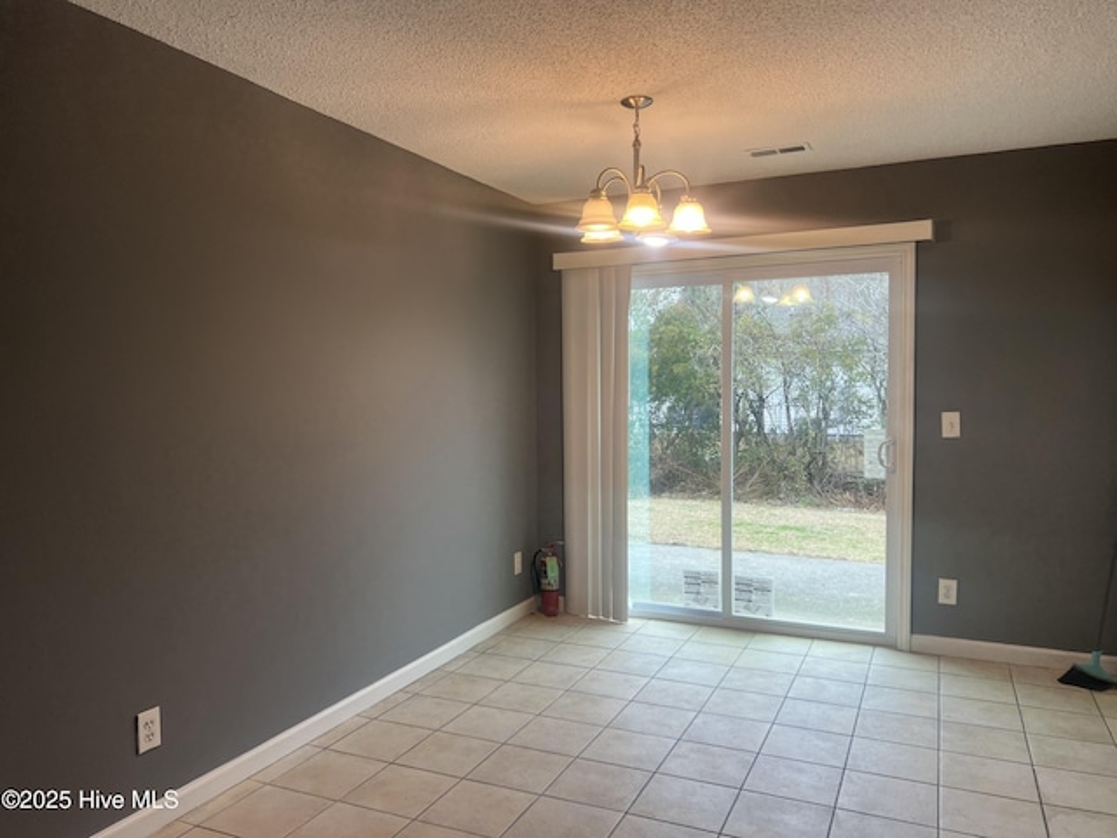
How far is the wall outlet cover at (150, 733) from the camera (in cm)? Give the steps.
Endpoints: (149, 708), (149, 751)
Real span ≈ 12.8 cm
Span in the image = 751 - 708 = 43 px
Focal length ≈ 820 px
Depth = focal length × real span / span in the image = 820 × 12.8 / 43 = 244.1 cm
